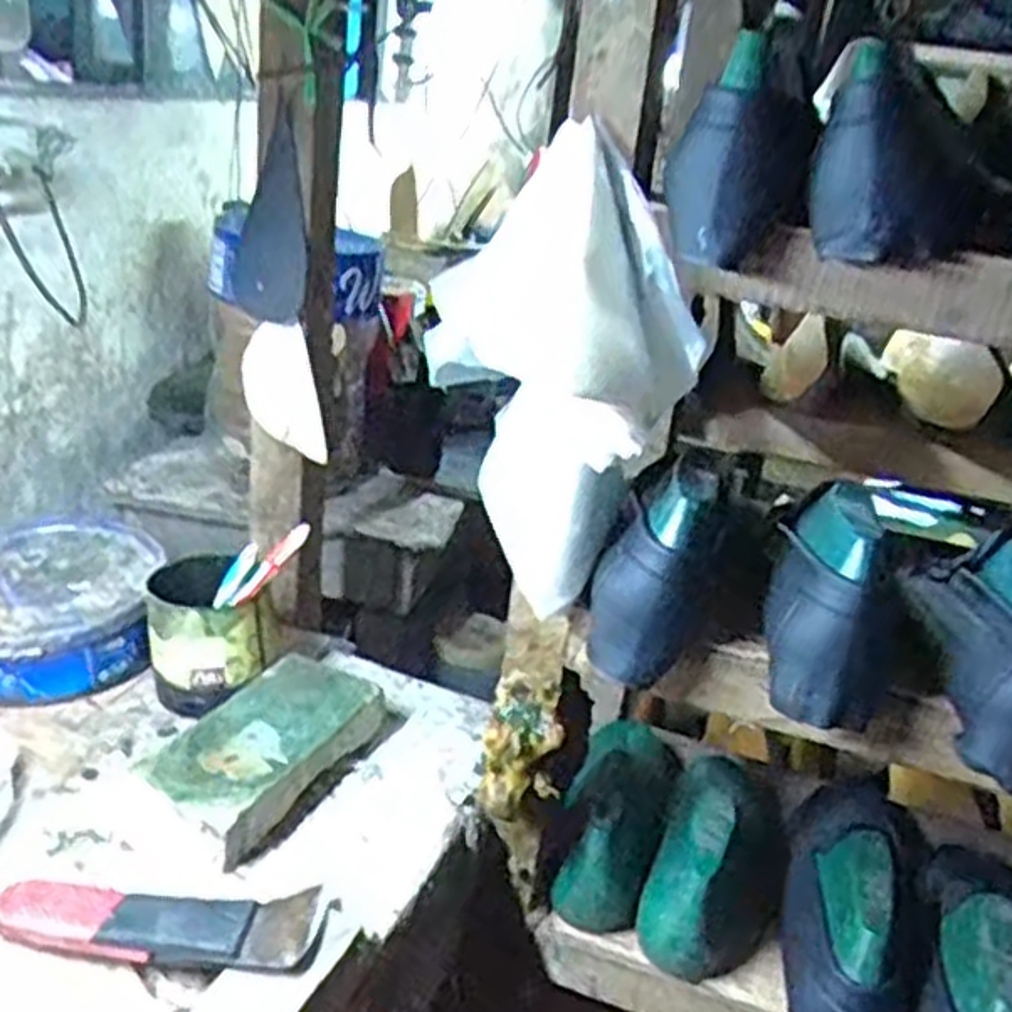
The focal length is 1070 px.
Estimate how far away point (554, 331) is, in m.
0.609
